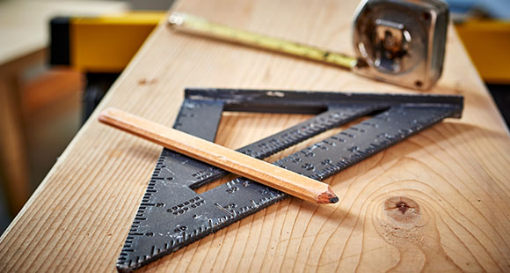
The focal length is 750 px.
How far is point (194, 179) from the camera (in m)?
0.439
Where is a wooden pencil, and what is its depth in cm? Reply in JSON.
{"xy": [222, 158], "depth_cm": 44.6}
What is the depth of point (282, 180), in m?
0.427
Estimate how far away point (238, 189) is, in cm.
43.2
